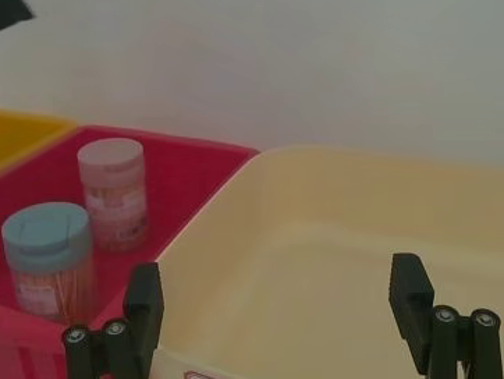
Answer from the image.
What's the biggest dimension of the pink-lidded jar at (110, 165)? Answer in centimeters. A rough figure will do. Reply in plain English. Judging from the image, the pink-lidded jar at (110, 165) is about 8 cm long.
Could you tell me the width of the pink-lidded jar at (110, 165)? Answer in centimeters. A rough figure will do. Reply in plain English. The true width of the pink-lidded jar at (110, 165) is 4 cm.
